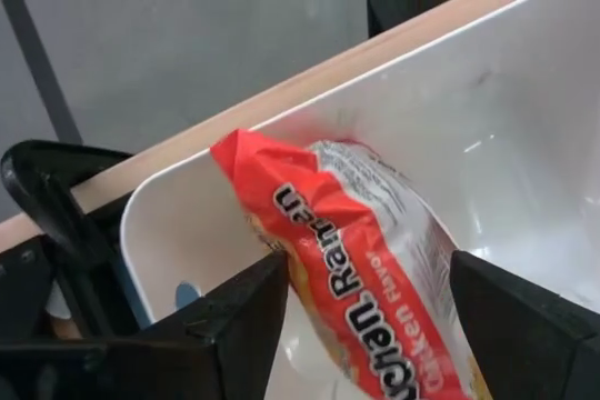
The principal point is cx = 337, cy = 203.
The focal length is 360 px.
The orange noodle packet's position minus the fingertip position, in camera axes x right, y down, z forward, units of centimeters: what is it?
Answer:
(-0.4, 0.1, -1.4)
